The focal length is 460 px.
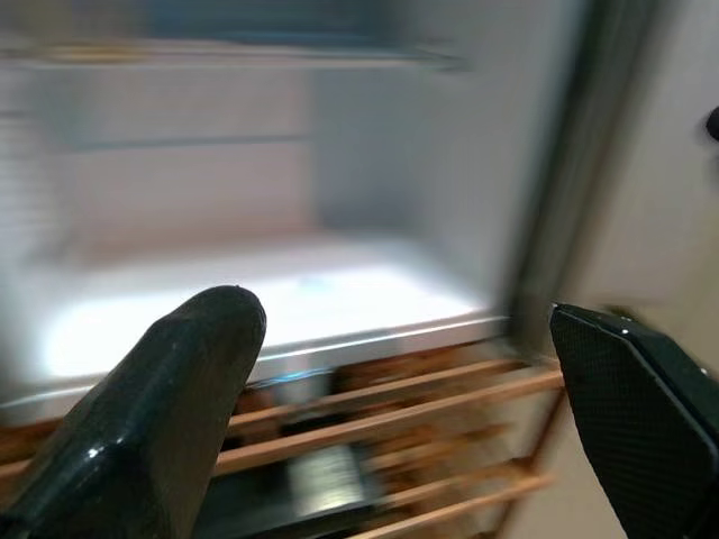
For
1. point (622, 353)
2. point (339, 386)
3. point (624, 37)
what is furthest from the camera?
point (339, 386)

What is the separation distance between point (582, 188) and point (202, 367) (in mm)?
320

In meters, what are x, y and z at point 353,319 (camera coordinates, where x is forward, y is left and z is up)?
(0.387, 0.009, -0.042)

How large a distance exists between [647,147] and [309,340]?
27.1 cm

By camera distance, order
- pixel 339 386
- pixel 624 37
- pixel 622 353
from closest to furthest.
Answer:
pixel 622 353
pixel 624 37
pixel 339 386

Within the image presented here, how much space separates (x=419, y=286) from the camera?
0.431 m

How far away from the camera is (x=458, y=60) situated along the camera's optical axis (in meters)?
0.417

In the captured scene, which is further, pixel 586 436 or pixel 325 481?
pixel 325 481

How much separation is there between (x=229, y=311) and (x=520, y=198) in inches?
13.22

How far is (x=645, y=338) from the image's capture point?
75 millimetres

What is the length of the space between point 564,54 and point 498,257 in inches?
6.81

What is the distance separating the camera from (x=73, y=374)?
322 mm

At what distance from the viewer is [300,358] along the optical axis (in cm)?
35.3

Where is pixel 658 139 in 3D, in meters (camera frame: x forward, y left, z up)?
(0.287, -0.185, 0.081)

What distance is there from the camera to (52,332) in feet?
1.118

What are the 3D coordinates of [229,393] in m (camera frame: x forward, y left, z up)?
(0.083, 0.024, -0.023)

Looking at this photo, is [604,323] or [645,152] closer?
[604,323]

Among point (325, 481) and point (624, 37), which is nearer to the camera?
point (624, 37)

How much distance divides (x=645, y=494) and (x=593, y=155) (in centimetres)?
29.0

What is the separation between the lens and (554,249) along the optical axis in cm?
36.0

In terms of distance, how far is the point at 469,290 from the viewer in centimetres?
42.8

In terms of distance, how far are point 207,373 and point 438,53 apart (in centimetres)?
43.7

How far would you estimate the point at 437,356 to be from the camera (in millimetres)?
397
